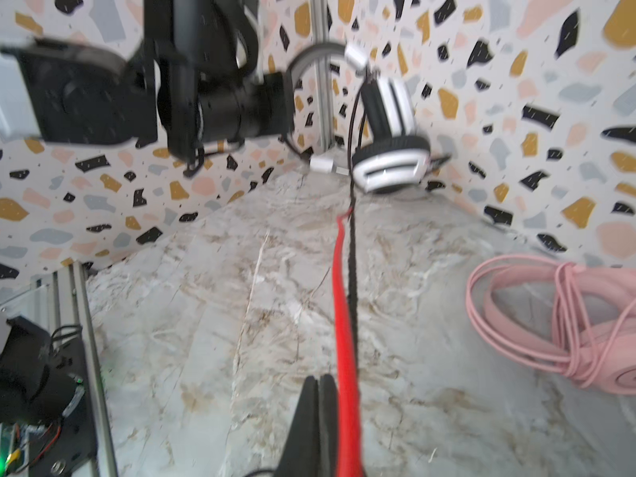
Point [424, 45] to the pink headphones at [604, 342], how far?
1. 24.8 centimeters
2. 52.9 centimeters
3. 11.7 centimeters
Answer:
2. 52.9 centimeters
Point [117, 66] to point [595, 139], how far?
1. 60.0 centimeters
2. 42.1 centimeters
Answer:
1. 60.0 centimeters
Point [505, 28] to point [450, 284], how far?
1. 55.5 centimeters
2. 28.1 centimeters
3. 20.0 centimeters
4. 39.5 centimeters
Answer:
4. 39.5 centimeters
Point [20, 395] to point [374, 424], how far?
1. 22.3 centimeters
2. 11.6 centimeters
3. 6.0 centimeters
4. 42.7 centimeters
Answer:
4. 42.7 centimeters
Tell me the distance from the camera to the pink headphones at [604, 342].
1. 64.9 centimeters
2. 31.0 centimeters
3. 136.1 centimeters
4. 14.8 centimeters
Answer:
2. 31.0 centimeters
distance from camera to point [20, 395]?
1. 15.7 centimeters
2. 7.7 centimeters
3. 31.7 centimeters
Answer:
3. 31.7 centimeters
